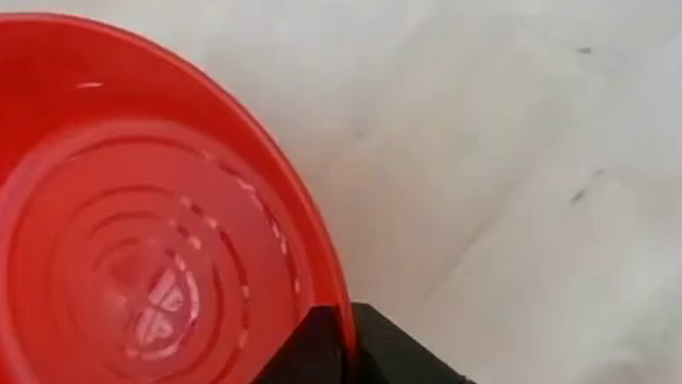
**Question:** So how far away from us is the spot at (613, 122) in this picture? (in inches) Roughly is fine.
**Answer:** 6

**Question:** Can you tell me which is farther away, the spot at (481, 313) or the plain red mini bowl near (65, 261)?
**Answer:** spot at (481, 313)

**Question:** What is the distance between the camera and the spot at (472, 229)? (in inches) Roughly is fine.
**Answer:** 7

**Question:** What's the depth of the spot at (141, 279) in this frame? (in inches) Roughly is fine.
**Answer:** 5

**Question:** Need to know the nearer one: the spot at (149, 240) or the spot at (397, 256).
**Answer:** spot at (149, 240)

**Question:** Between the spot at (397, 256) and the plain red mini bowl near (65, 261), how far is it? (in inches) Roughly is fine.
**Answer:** 4

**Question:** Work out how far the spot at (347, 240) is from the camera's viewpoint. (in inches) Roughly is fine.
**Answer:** 7

